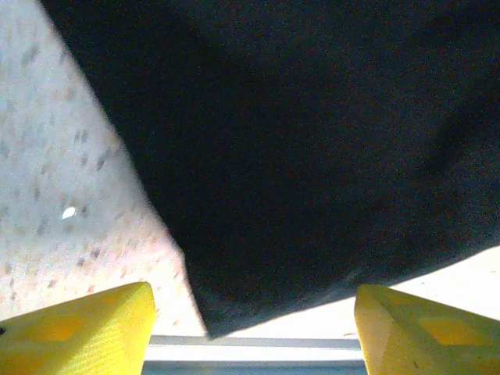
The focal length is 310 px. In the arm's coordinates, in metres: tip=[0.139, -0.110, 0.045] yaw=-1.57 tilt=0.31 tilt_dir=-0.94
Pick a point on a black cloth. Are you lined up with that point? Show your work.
Black cloth: at (313, 144)
Where the gripper would land: (232, 245)
Error right in the picture ≈ 0.033 m
Error up in the picture ≈ 0.041 m
Picture right, in the arm's axes = (cos(yaw), sin(yaw)) = (cos(-1.57), sin(-1.57)) = (0.001, -1.000)
Picture up, in the arm's axes = (-sin(yaw), cos(yaw)) = (1.000, 0.001)
Move = error right · picture right + error up · picture up = 0.033 · (0.001, -1.000) + 0.041 · (1.000, 0.001) = (0.041, -0.033) m
New position = tip + move = (0.139, -0.110) + (0.041, -0.033) = (0.180, -0.143) m
Length of the move = √(0.041² + (-0.033)²) = 0.053 m
Lined up (within 0.02 m)? 0.053 ≥ 0.02, so no
